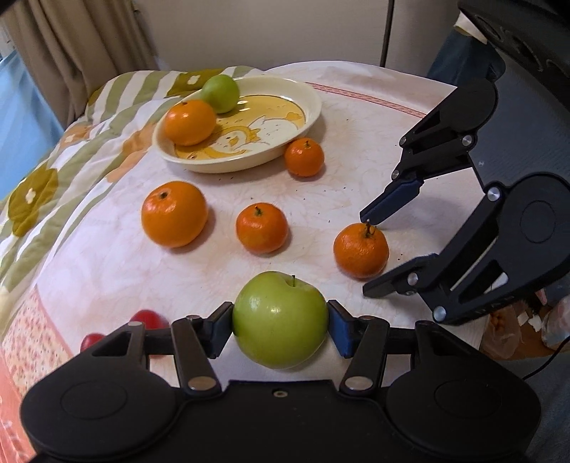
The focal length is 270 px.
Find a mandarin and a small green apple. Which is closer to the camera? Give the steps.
Mandarin: pixel (360, 251), depth ≈ 16.6 cm
Small green apple: pixel (221, 93), depth ≈ 28.2 cm
Compare the depths: 16.6 < 28.2
Answer: mandarin
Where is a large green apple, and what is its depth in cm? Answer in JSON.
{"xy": [280, 320], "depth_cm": 12.0}
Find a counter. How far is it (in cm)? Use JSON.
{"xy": [356, 118], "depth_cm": 29.2}
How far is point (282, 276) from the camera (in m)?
0.14
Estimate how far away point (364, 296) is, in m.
0.18
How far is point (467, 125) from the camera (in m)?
0.11
